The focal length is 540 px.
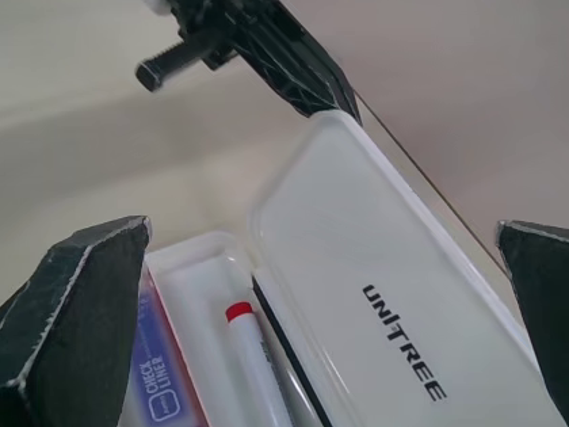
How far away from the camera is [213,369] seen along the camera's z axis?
10.24 inches

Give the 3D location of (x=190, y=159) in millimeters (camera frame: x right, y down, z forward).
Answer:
(-58, -34, 332)

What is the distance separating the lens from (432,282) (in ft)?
0.716

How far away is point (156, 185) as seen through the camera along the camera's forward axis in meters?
0.320

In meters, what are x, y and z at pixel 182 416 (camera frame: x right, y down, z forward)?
(-0.044, 0.088, 0.240)

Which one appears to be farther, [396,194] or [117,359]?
[396,194]

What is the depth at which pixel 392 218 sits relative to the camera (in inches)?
9.13

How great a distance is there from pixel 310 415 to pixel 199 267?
0.305 ft

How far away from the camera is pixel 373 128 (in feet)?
1.204

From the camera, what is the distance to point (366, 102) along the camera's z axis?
38.2cm

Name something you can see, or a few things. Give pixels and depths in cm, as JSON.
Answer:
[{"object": "pencil case", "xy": [384, 286], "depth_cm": 23.5}]

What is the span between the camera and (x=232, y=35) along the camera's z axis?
250 mm

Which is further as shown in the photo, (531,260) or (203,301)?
(203,301)

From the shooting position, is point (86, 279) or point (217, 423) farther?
point (217, 423)

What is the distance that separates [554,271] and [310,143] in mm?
185

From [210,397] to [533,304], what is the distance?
192mm

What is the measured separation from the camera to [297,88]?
25.0cm

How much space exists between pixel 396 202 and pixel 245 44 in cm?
10.2
